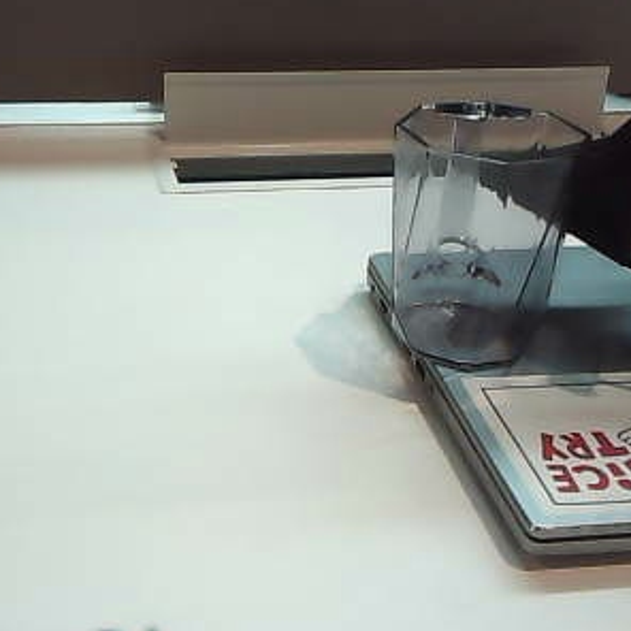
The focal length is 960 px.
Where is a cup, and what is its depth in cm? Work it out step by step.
Pixel: (482, 167)
Opposite edges: (436, 356), (498, 104)
Size in the image = √((498 - 436)² + (356 - 104)²) = 260 px
Real size ≈ 12.0 cm
Depth = focal length × real size / size in the image = 960 × 12.0 / 260 = 44.3 cm
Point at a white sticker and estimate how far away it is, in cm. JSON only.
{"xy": [600, 440], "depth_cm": 39.5}
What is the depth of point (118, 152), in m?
0.742
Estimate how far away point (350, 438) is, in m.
0.425
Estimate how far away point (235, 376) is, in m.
0.465
